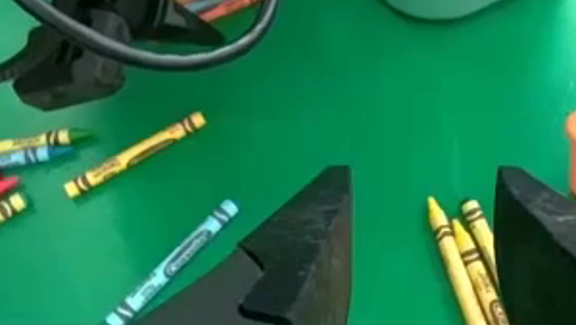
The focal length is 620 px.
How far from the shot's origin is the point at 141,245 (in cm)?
32.7

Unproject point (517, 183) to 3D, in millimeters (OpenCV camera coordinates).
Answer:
(36, 3, 96)

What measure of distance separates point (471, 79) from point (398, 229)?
0.106 meters

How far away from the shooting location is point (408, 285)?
0.301 metres

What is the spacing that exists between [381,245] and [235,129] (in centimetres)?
10.5

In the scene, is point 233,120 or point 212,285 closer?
point 212,285

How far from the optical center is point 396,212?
1.050 feet

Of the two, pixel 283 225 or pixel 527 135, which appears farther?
pixel 527 135

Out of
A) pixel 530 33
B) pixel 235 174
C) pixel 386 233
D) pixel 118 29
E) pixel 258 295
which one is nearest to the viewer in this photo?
pixel 258 295

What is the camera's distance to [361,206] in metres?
0.324

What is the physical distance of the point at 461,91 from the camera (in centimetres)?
35.5

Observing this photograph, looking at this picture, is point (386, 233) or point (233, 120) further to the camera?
point (233, 120)

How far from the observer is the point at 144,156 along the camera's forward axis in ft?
1.151

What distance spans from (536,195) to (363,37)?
304mm

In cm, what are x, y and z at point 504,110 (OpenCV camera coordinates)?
(12.4, -2.9, 34.5)

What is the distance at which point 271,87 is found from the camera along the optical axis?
14.54 inches

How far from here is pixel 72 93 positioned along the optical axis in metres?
0.282

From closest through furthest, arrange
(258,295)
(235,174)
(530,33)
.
(258,295) < (235,174) < (530,33)

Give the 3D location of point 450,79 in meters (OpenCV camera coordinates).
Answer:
(0.096, -0.049, 0.360)

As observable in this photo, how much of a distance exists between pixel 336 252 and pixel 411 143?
26.5 centimetres

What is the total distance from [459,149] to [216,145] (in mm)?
133

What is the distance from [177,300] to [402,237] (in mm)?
256

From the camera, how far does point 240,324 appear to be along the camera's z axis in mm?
62
